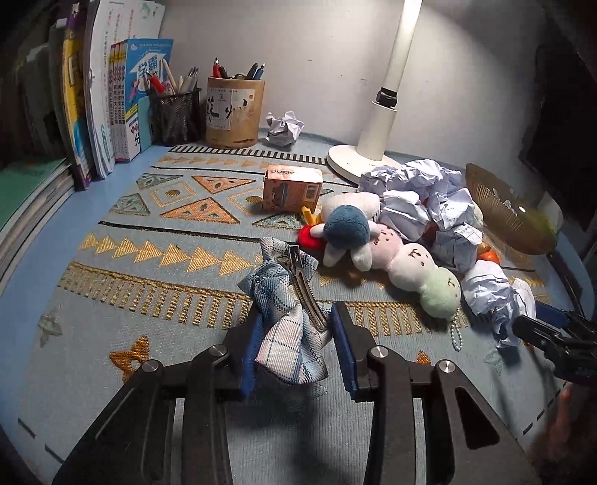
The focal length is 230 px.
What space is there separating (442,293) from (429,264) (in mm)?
29

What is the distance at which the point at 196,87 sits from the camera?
31.6cm

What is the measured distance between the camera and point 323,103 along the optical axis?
37.1 centimetres

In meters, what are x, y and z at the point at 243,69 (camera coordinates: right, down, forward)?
(-0.096, -0.329, 0.317)

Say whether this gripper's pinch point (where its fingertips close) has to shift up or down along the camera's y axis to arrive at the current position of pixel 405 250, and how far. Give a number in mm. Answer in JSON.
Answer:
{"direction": "up", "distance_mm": 33}

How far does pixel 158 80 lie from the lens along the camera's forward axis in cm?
25.9

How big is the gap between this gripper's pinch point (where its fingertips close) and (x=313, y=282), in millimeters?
53

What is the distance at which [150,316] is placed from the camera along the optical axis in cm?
13.5

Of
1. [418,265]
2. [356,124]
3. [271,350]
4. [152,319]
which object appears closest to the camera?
[271,350]

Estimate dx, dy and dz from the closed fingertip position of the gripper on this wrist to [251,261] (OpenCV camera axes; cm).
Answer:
(-3.6, -2.4, 5.7)

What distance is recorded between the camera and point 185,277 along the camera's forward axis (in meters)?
0.164

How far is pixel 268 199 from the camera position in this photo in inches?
9.01

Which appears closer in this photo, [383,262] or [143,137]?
[383,262]

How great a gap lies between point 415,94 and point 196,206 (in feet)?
1.486

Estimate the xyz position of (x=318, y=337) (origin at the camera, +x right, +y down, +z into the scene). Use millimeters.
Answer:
(10, 41, 102)

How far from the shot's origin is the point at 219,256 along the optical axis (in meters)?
0.186

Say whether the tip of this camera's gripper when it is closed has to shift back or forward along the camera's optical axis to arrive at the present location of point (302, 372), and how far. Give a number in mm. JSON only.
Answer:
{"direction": "back", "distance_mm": 42}

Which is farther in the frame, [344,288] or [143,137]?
[143,137]

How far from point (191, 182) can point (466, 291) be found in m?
0.338

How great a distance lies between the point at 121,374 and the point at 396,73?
0.483 m

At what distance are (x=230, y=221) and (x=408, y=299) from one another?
0.599 feet

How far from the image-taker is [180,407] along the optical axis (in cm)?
9.4

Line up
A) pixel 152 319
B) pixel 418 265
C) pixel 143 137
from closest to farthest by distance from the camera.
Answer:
pixel 152 319
pixel 418 265
pixel 143 137

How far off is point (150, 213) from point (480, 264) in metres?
0.350

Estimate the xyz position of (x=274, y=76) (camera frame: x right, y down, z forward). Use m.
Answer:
(-0.039, -0.316, 0.332)

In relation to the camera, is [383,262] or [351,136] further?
[351,136]

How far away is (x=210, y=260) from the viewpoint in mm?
181
